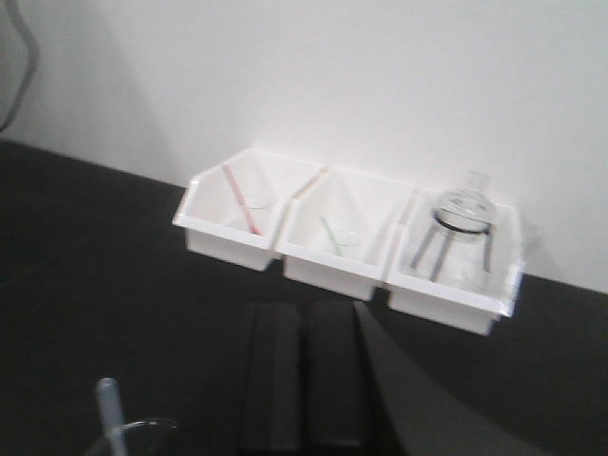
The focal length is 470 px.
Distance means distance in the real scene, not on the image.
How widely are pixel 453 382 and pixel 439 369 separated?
0.022 metres

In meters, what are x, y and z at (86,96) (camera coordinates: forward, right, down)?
(0.940, -0.436, -0.235)

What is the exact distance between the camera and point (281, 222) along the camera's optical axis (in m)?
0.666

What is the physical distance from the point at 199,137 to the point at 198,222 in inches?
10.54

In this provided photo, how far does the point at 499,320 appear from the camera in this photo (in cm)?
65.2

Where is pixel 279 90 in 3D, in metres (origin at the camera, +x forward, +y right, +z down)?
(0.801, -0.043, -0.211)

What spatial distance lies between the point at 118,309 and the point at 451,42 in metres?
0.587

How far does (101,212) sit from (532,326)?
27.62 inches

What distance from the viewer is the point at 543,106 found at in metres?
0.677

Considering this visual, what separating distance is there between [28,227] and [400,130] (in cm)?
60.9

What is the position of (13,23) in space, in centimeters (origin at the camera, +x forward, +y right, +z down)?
(93.1, -57.8, -37.9)

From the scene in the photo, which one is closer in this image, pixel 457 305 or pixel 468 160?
pixel 457 305

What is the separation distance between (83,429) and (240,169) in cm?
47.7

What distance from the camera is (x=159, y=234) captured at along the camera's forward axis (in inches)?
30.00

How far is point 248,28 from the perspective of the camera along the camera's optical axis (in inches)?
30.67

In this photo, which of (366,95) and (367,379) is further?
(366,95)

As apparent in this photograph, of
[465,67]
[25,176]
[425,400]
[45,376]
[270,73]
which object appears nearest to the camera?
[425,400]

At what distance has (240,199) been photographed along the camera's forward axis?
0.760 metres

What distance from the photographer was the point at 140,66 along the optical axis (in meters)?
0.876

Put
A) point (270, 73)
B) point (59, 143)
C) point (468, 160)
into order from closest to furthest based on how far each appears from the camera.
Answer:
1. point (468, 160)
2. point (270, 73)
3. point (59, 143)

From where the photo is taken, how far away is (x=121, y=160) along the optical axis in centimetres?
97.1

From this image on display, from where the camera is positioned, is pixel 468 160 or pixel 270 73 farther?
pixel 270 73

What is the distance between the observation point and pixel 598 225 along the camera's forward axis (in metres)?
0.717
